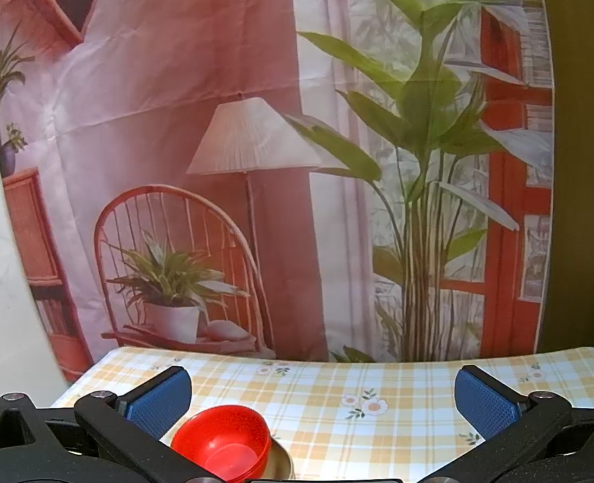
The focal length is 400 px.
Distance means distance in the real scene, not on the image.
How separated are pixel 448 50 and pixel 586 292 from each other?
490 millimetres

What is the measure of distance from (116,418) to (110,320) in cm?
97.2

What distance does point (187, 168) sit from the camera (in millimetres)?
726

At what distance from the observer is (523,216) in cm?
57.8

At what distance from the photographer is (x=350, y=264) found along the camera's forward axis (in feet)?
2.298

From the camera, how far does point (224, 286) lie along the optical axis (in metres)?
0.789

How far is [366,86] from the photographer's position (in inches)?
23.37

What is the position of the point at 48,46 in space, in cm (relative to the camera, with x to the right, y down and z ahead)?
(-58.1, -46.1, 73.1)

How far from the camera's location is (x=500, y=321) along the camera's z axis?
636mm

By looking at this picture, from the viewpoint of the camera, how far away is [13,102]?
806mm

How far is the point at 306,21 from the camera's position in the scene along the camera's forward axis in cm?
58.3

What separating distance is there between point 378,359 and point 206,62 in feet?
2.080

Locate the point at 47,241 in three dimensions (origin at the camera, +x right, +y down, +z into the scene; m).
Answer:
(-0.646, -0.013, 0.905)

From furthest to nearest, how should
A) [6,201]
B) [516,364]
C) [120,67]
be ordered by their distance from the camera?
1. [6,201]
2. [120,67]
3. [516,364]

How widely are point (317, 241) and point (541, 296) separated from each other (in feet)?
1.343

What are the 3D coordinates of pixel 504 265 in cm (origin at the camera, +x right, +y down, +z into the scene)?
(34.3, 3.6, 61.2)

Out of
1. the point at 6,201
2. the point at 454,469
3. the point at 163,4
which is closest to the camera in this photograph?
the point at 454,469

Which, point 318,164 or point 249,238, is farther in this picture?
point 249,238

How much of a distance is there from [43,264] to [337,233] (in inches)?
31.50

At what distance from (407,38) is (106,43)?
581mm

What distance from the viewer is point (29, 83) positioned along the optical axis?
30.53 inches

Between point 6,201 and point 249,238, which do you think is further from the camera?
point 6,201
